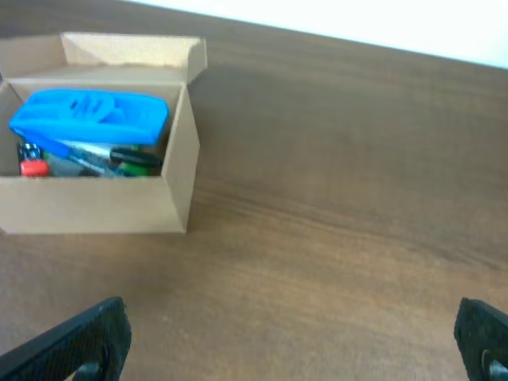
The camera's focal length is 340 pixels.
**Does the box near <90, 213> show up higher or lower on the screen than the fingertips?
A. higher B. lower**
A

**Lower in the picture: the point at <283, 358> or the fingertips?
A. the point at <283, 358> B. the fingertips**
A

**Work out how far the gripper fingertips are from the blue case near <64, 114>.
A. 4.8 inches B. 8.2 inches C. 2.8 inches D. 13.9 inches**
D

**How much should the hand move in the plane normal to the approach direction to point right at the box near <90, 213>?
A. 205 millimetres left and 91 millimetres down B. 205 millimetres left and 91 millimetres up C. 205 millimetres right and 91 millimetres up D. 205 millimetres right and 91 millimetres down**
A

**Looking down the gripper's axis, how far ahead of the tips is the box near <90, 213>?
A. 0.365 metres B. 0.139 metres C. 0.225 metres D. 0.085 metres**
C

